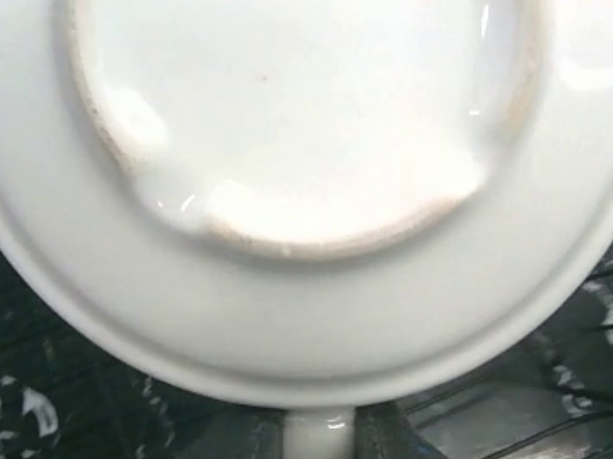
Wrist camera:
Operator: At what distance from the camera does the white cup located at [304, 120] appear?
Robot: The depth is 97 mm.
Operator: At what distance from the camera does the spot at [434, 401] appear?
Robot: The depth is 377 mm.
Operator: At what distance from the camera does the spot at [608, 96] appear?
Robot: The depth is 102 mm.
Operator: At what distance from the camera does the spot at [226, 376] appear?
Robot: The depth is 107 mm.
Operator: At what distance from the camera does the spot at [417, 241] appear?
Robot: The depth is 100 mm.
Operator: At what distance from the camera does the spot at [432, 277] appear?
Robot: The depth is 101 mm.
